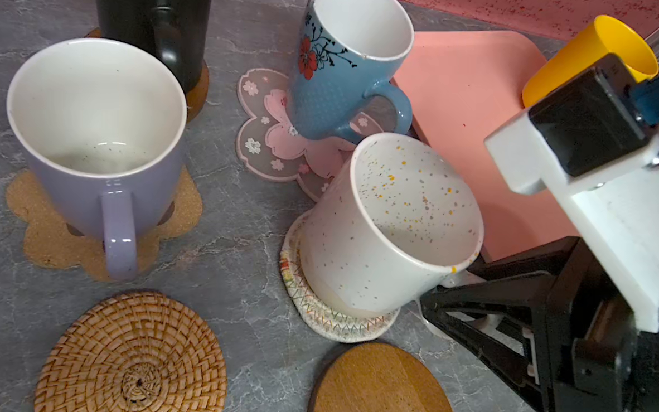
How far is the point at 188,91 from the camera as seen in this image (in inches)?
12.21

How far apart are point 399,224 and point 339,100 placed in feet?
0.326

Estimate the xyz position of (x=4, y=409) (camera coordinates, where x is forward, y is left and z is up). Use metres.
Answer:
(0.179, 0.179, -0.105)

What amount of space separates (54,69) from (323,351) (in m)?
0.237

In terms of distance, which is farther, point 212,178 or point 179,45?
point 212,178

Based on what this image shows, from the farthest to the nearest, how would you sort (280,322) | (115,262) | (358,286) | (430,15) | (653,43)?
(653,43) > (430,15) > (280,322) > (358,286) > (115,262)

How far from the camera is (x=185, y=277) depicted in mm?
252

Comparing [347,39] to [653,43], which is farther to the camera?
[653,43]

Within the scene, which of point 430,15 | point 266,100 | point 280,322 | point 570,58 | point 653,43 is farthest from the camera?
point 653,43

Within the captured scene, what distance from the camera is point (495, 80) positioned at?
518mm

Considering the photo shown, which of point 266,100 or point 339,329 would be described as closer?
point 339,329

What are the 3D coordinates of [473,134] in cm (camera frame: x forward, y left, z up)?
(45.2, -15.5, 7.3)

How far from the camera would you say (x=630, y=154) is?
0.487ft

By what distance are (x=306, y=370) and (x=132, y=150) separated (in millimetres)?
194

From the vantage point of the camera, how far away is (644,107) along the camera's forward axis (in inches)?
5.91

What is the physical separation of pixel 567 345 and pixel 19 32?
42.1 centimetres

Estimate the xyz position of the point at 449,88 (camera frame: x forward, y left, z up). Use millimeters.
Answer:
(473, -134, 127)

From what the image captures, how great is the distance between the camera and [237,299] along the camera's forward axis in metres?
0.261

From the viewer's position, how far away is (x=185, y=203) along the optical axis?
271 millimetres

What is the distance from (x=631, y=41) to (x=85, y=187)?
0.559 m

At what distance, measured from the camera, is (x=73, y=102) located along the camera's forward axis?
0.215 meters

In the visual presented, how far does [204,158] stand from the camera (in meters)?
0.304

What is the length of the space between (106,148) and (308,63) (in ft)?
0.523
